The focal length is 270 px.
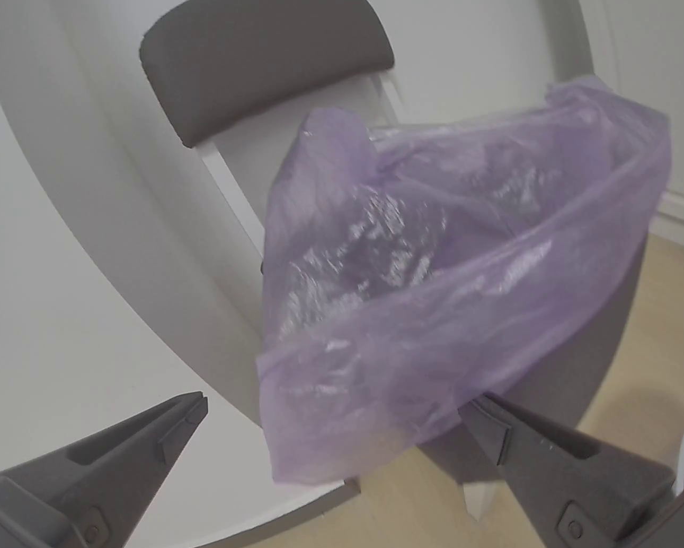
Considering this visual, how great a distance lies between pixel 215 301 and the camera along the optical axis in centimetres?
40.5

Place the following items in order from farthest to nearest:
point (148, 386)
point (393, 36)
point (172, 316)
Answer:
point (393, 36) → point (172, 316) → point (148, 386)

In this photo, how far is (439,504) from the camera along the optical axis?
0.384m

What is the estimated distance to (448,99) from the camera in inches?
21.22

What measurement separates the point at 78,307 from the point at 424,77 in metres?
0.678

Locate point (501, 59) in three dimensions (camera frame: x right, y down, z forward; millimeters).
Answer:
(446, -577, 558)

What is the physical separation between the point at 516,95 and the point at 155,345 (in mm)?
986

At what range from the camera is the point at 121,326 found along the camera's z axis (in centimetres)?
17.8

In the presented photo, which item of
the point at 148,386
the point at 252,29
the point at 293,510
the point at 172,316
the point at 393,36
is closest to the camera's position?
the point at 148,386

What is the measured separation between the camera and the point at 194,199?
405mm

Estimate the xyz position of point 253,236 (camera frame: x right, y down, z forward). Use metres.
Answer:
(-0.126, -0.053, 0.377)

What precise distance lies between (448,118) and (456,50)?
0.172 m

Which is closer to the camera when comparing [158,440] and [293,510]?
[158,440]

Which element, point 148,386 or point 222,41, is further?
point 222,41

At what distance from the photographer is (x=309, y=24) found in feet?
1.003

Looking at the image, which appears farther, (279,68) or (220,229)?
(220,229)

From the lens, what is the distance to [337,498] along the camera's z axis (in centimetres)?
41.8

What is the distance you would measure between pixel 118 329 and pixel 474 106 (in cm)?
80.1

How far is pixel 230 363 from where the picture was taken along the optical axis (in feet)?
1.031

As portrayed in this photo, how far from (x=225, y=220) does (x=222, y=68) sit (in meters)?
0.244

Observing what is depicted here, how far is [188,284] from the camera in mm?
328

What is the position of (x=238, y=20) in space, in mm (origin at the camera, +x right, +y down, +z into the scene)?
(-134, -336, 260)

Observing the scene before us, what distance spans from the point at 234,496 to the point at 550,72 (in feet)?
4.579
